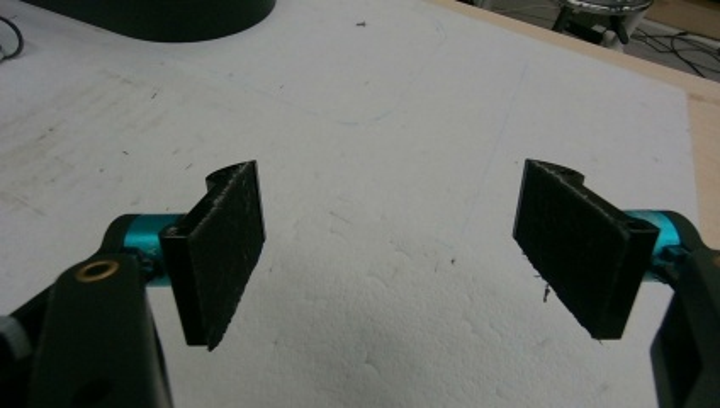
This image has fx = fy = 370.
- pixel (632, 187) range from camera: 22 cm
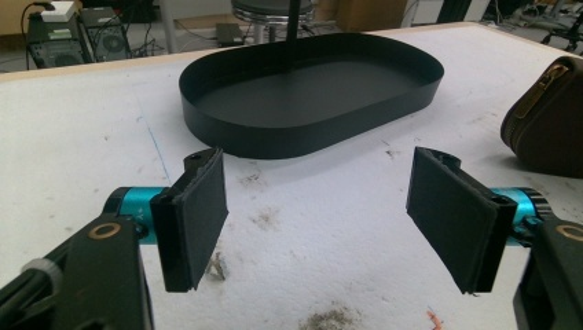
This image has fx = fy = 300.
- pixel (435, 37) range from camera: 52 cm
